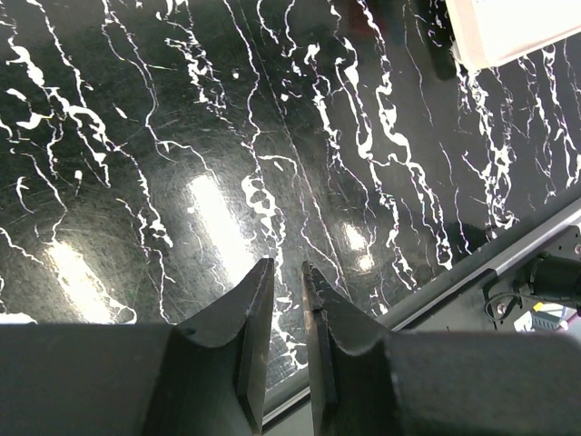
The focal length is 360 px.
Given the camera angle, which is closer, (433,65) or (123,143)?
(123,143)

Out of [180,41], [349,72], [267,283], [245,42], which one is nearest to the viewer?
[267,283]

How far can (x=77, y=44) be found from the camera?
26.7 cm

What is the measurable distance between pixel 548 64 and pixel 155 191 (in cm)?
53.0

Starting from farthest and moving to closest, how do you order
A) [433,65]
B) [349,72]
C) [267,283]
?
[433,65] > [349,72] > [267,283]

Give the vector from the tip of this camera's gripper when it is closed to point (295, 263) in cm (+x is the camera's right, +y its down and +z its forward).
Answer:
(0.5, 2.3, 20.5)

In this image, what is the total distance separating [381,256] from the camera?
1.294 feet

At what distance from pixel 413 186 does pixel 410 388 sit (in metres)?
0.397

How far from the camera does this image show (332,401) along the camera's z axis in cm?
5.9

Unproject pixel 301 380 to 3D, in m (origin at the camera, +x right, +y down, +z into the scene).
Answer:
(0.010, 0.166, 0.368)

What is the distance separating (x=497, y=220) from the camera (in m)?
0.463

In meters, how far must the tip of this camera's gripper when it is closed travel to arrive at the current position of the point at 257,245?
0.190

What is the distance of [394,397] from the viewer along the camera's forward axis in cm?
3.0

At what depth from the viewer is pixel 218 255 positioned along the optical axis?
12.73 inches

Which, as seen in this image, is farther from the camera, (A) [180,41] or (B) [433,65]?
(B) [433,65]

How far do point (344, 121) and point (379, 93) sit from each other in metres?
0.054

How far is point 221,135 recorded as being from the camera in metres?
0.315

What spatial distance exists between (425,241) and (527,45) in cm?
26.4

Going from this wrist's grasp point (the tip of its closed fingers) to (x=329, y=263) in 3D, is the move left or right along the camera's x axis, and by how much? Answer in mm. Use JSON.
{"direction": "right", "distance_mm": 42}

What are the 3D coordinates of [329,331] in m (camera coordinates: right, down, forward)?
(0.008, 0.022, 0.072)

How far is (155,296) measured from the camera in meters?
0.305

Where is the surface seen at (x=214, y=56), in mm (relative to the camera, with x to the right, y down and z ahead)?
(-67, -143, 307)

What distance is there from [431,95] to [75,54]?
0.352 meters

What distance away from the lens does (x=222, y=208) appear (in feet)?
1.053

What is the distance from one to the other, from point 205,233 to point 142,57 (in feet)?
0.506

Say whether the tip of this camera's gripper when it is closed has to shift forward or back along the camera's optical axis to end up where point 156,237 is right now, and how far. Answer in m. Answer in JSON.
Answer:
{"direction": "forward", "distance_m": 0.152}

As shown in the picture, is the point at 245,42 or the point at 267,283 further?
the point at 245,42
